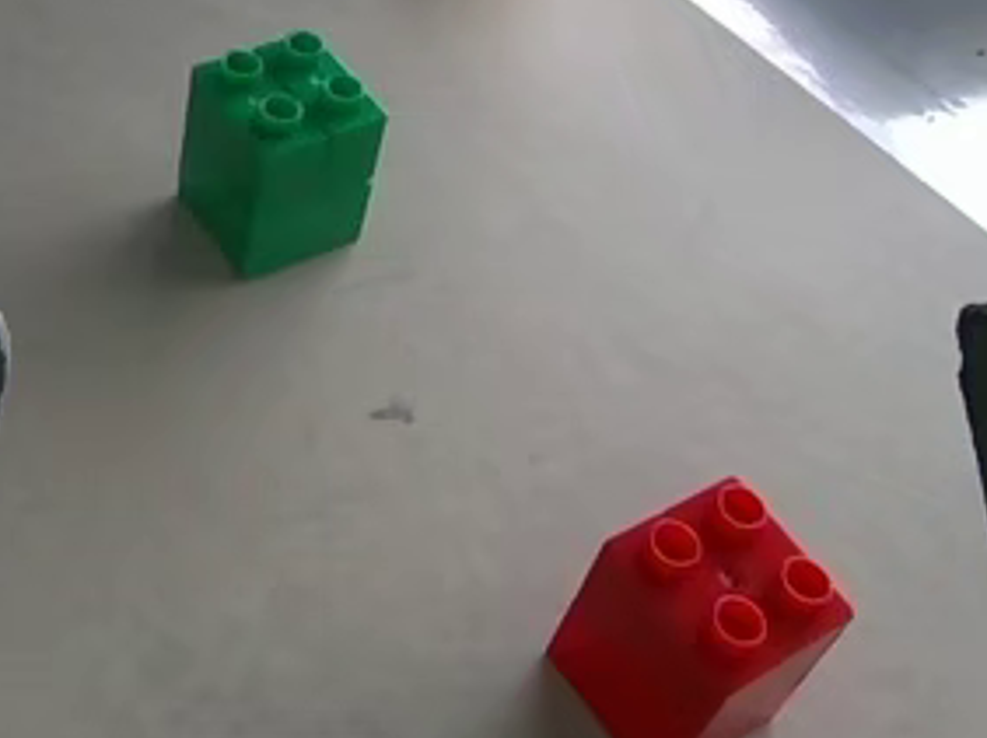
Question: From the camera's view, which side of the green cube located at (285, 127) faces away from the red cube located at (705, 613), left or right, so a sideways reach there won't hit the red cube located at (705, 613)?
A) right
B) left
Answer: B

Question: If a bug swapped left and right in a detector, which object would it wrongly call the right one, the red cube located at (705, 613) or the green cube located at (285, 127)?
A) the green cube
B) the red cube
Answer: A

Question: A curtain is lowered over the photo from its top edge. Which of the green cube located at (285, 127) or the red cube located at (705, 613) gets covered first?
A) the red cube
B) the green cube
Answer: B

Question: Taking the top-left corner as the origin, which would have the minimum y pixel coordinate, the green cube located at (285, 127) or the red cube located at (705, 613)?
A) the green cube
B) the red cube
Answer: A

